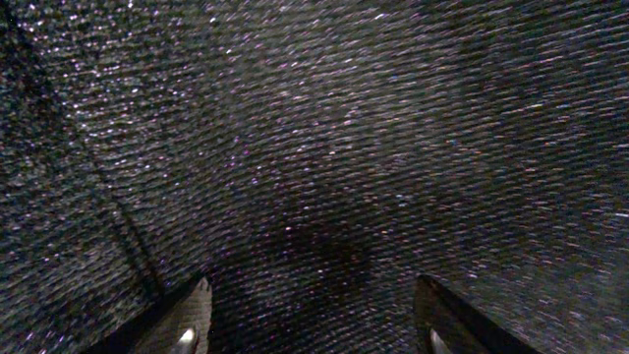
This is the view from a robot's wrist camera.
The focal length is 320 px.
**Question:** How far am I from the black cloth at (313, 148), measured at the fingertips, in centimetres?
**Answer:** 4.7 centimetres

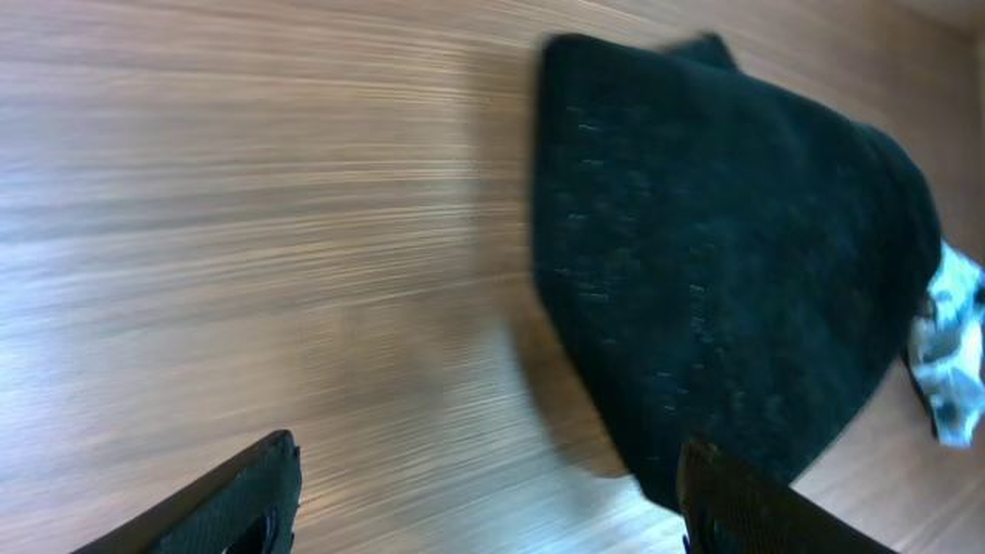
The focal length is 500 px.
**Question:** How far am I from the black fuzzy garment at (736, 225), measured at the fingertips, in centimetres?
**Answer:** 28.7 centimetres

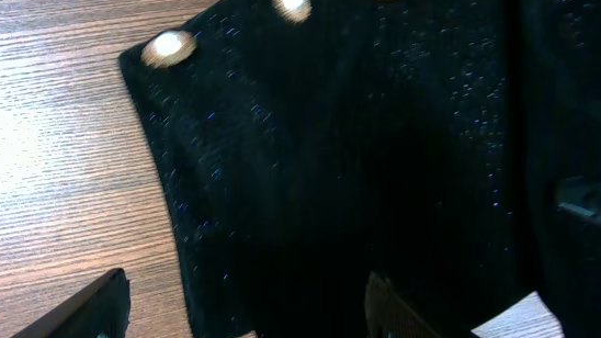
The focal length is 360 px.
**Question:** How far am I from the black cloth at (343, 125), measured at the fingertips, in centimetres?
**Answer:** 15.8 centimetres

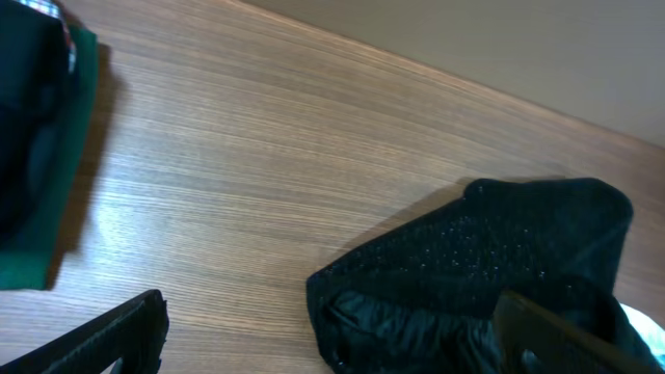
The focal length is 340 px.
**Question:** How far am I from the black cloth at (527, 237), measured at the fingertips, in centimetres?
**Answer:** 39.2 centimetres

